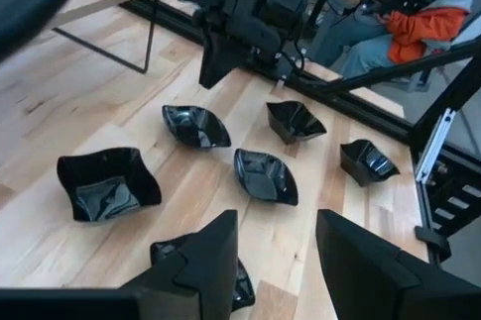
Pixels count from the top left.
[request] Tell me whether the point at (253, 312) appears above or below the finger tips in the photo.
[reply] The point at (253, 312) appears below the finger tips in the photo.
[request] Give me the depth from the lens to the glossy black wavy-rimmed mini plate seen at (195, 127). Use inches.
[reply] Close to 17.8 in.
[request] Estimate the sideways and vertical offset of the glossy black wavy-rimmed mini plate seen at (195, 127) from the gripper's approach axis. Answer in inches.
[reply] The gripper should go 3.4 in to the left and 1.6 in down.
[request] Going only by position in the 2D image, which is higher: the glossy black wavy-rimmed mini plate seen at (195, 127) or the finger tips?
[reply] In the 2D image, the glossy black wavy-rimmed mini plate seen at (195, 127) appears higher than the finger tips.
